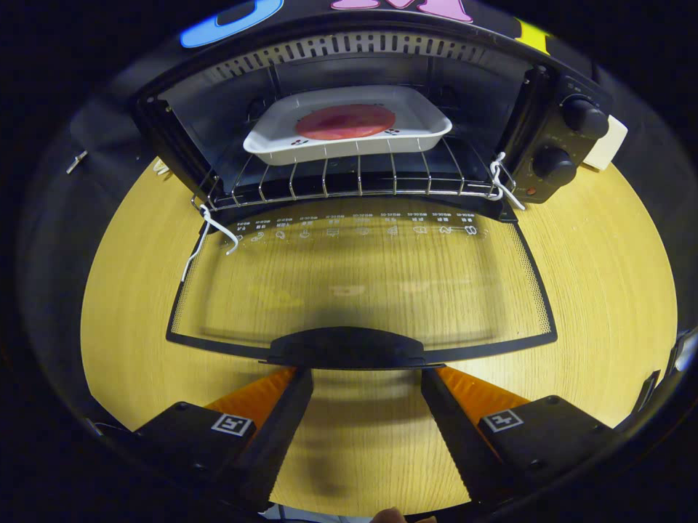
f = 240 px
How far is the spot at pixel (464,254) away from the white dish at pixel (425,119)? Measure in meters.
Around 0.133 m.
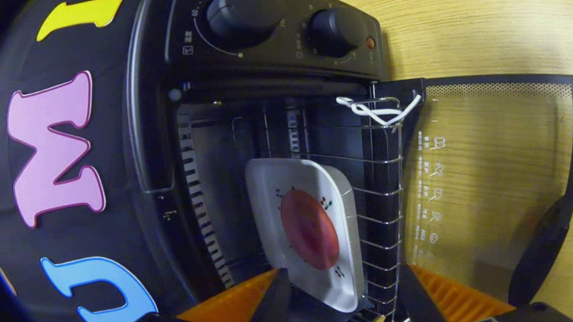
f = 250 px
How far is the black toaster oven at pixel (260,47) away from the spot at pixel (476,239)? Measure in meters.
Around 0.227 m.
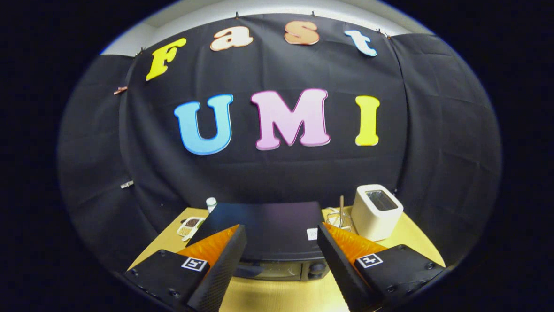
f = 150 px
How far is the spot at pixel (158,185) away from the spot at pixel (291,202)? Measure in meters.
Around 0.840 m.
